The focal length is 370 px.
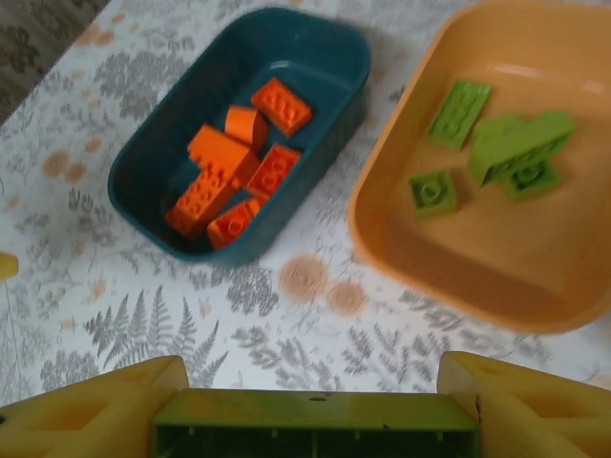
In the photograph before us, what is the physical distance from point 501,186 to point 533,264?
2.62 inches

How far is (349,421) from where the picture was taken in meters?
0.069

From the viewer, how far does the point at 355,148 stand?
0.350 metres

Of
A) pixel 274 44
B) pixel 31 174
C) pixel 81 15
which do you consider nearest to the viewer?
pixel 274 44

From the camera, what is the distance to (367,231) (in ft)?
0.911

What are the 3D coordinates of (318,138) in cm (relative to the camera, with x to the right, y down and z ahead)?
(0.8, -6.8, 28.2)

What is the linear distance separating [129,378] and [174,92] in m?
0.324

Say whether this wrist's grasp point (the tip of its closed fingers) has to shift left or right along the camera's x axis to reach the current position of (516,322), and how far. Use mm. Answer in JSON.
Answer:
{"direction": "right", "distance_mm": 114}

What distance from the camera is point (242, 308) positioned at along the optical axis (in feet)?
1.060

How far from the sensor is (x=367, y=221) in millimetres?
281

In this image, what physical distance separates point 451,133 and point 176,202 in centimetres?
26.8

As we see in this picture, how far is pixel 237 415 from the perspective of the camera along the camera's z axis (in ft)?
0.231

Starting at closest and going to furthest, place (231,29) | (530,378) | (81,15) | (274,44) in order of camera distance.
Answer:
(530,378) < (231,29) < (274,44) < (81,15)

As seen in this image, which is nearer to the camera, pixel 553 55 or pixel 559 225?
pixel 559 225

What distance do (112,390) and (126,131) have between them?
0.439 meters

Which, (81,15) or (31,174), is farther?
(81,15)

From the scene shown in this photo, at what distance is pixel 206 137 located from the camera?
0.357m

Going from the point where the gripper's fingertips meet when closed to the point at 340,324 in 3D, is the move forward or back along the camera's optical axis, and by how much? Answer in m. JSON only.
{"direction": "forward", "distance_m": 0.203}

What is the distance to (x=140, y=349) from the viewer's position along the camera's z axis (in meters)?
0.335

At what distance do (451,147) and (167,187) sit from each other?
27.7 cm

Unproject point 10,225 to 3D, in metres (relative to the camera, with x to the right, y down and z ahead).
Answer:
(-0.355, -0.004, 0.438)

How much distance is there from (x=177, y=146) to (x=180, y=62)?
6.14 inches

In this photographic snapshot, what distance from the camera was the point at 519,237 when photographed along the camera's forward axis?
0.918 ft

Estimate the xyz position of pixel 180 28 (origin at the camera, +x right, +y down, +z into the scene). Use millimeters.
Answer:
(-168, -265, 487)

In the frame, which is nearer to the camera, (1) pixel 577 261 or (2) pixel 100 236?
(1) pixel 577 261

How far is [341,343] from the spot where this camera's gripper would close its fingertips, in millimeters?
206

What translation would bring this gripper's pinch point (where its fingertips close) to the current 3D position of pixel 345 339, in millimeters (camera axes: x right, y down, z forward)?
(28, 51, 198)
